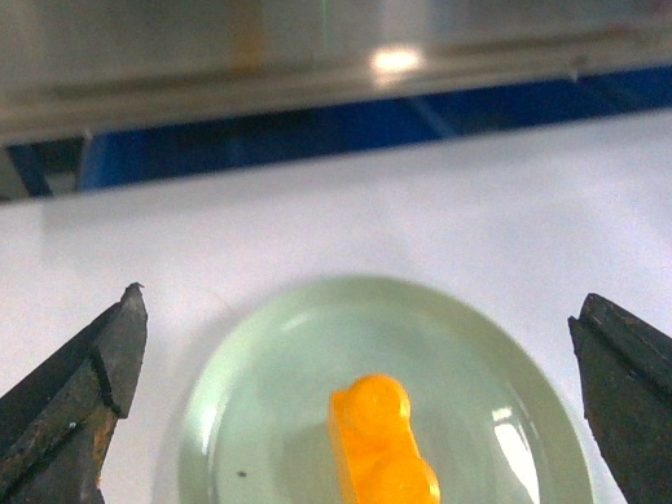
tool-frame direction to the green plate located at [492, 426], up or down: down
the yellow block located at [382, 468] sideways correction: right: 18 millimetres
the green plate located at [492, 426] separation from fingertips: 191 millimetres
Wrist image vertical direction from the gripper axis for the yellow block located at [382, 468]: down
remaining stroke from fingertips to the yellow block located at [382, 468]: 40 millimetres
